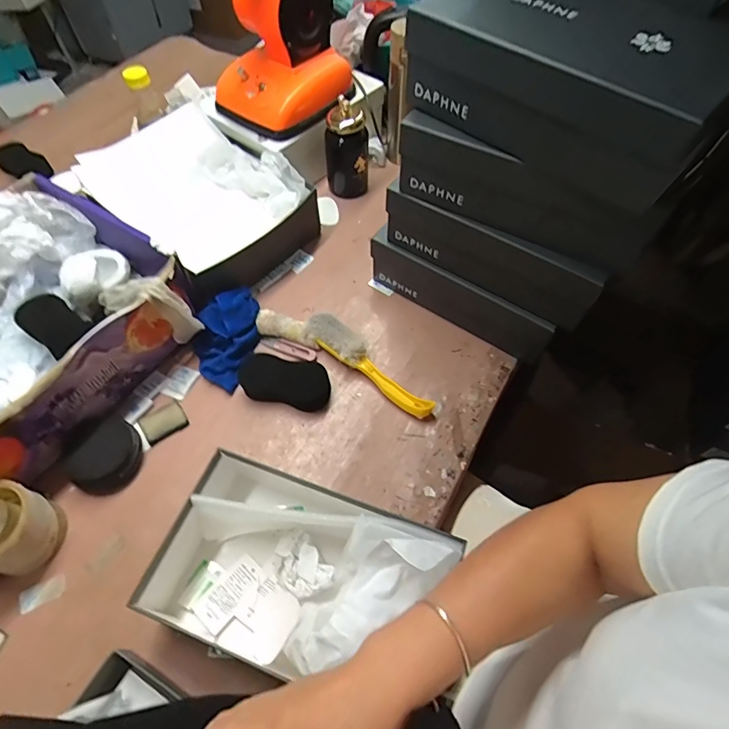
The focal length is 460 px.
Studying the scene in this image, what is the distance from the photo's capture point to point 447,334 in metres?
0.724

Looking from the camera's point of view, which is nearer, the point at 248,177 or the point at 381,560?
the point at 381,560

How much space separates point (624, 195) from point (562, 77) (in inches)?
5.48

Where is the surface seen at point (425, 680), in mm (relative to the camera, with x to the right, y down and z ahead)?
(40, 206, 301)

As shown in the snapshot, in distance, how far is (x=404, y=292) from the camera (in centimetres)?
74.9

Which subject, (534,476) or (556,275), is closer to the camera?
(556,275)

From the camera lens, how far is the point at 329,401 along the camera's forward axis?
2.185 ft

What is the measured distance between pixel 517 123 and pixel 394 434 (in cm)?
39.6

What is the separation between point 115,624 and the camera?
20.44 inches

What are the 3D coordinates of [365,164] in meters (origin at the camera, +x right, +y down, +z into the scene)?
(0.002, -0.358, 0.829)

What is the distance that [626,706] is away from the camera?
235 mm

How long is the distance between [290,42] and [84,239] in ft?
1.474

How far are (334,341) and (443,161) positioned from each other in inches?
11.00

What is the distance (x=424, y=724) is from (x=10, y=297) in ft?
2.280

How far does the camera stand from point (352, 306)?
29.56 inches

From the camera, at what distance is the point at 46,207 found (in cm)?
65.8

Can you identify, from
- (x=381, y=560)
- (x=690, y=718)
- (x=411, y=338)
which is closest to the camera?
(x=690, y=718)

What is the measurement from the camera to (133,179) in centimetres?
77.6

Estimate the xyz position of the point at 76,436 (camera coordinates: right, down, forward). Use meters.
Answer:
(-0.379, 0.095, 0.611)

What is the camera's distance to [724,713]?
198mm

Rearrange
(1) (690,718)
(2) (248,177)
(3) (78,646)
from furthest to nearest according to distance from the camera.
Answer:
(2) (248,177), (3) (78,646), (1) (690,718)

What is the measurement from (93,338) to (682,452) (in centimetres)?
107.5

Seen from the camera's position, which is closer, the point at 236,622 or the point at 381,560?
the point at 381,560
